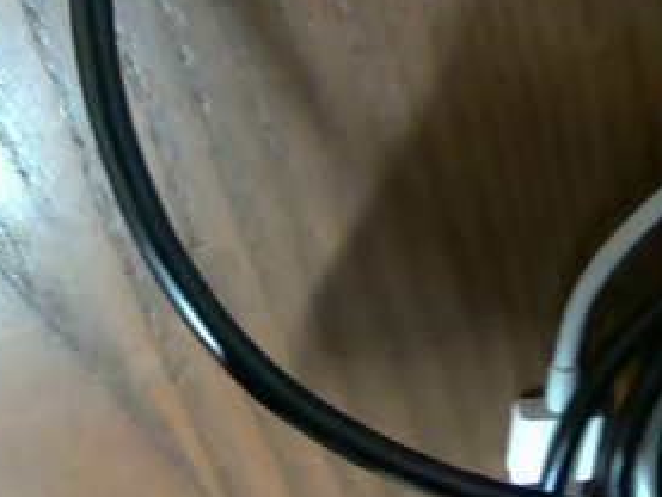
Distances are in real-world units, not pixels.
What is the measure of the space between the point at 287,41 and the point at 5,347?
0.07 metres

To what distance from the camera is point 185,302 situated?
0.11 meters

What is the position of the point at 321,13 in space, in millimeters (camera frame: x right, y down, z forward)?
(-1, -30, 100)

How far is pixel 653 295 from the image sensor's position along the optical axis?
0.12 metres

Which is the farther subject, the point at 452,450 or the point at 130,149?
the point at 452,450

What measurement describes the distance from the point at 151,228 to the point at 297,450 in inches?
1.88

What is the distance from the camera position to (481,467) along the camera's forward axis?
0.432 feet

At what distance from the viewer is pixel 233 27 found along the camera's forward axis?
10.1 centimetres

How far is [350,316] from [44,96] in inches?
2.09

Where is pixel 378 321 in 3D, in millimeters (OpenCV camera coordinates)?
(7, 11, 119)

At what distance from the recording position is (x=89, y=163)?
10.9 cm

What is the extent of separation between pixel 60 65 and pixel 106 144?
0.01 m

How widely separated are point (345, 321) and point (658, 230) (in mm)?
48

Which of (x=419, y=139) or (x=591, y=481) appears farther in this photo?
(x=591, y=481)

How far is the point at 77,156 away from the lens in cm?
10.9

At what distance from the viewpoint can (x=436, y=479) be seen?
0.12 metres

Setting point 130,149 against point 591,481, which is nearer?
point 130,149

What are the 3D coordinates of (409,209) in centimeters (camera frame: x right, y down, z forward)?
(1.1, -0.6, 11.1)

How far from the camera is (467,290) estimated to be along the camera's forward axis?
4.60 inches

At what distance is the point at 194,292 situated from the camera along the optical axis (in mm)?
111
